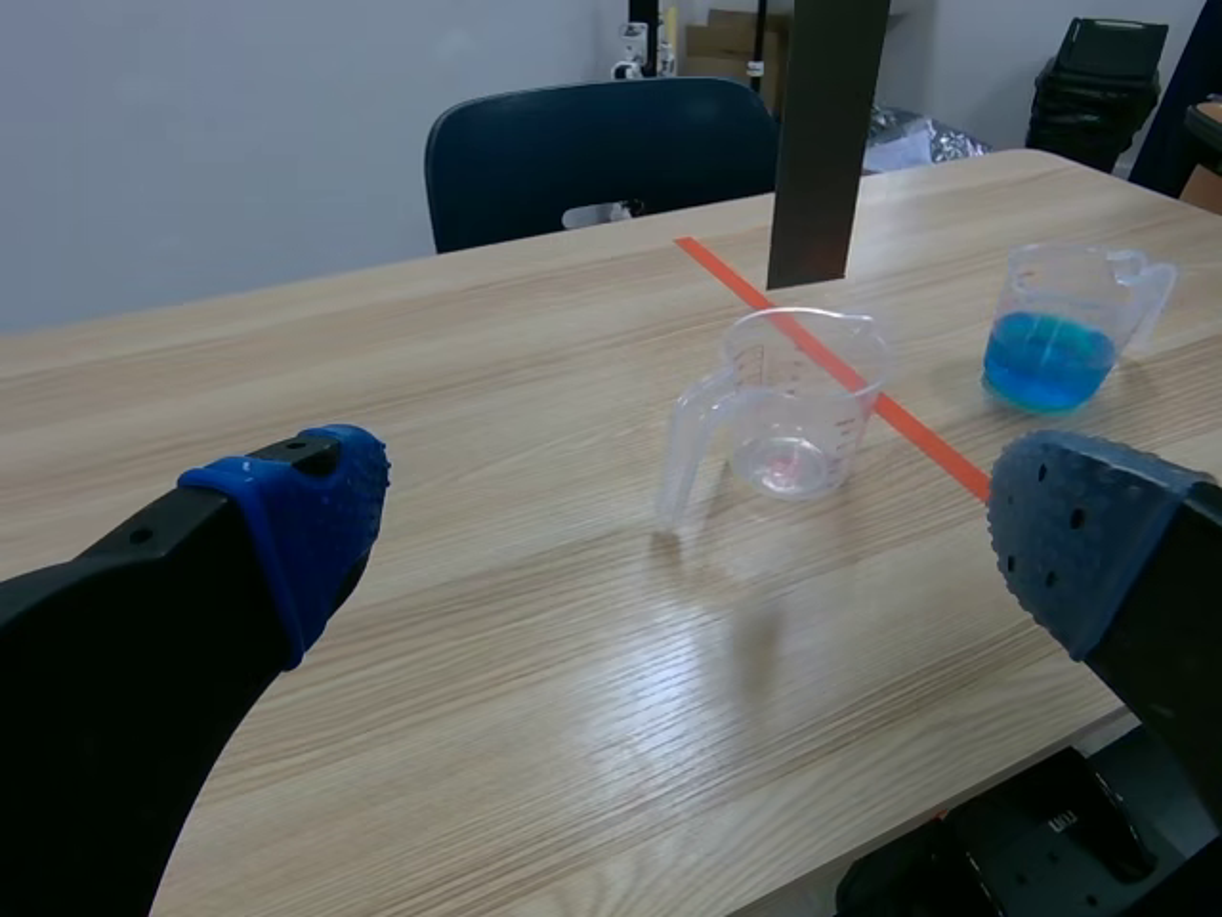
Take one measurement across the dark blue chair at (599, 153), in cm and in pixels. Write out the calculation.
Real size: about 12.1 cm
Edges: (587, 84), (608, 200)
Size in the image = sqrt((608 - 587)^2 + (200 - 84)^2) = 118 px
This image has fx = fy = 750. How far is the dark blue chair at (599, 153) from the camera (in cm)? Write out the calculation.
Distance = focal length * real size / size in the image = 750 * 12.1 / 118 = 76.9 cm
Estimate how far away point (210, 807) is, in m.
0.298
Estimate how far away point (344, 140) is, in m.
1.073
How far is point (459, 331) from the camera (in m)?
0.587
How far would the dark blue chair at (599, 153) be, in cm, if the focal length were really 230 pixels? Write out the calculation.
Distance = focal length * real size / size in the image = 230 * 12.1 / 118 = 23.6 cm
